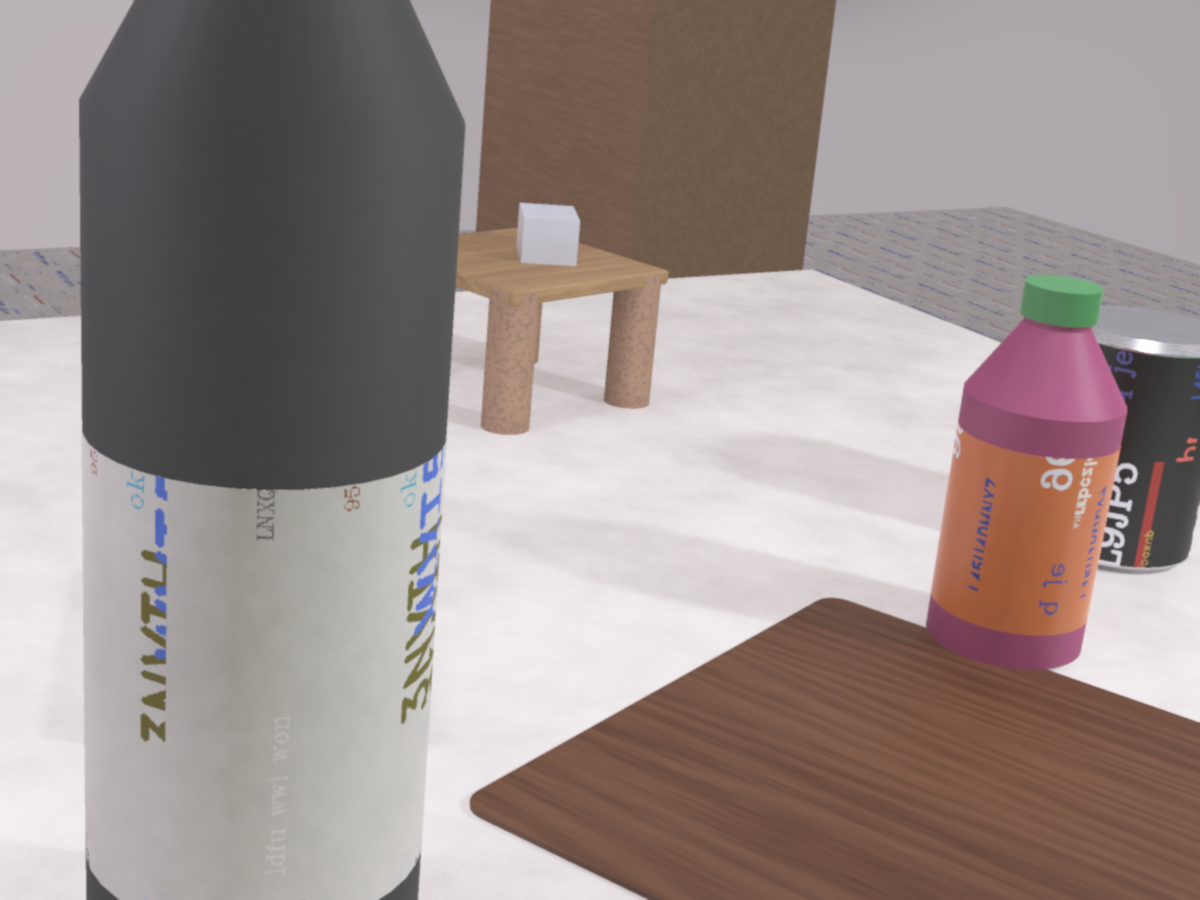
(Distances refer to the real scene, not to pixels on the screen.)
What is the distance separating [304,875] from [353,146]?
0.178 metres

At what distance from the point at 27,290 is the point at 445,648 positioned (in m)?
4.046

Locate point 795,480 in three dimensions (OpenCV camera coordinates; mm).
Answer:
(99, 15, 904)

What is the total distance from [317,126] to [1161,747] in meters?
0.423

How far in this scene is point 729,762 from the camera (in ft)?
2.017

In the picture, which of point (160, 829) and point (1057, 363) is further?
point (1057, 363)

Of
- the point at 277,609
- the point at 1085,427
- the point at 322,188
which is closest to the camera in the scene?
the point at 322,188

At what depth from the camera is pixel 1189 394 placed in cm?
79.1

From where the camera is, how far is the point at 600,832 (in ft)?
1.852

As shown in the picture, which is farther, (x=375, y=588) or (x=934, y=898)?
(x=934, y=898)

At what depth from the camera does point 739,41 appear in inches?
141.53

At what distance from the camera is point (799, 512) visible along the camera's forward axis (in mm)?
860

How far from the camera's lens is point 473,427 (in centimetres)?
94.0

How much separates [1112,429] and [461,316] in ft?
1.810

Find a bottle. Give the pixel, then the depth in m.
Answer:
(1029, 487), 0.683 m

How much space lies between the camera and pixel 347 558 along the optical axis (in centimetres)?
41.1

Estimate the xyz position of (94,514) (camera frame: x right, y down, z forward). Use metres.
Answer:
(-0.119, 0.015, 0.419)

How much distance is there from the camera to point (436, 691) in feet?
2.135
